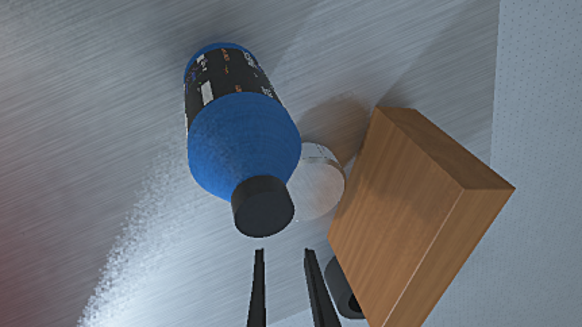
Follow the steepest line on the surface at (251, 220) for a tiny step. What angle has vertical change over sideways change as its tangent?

0°

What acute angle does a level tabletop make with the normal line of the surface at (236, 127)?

33°

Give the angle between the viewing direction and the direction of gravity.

40°

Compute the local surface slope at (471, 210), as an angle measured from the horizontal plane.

0°

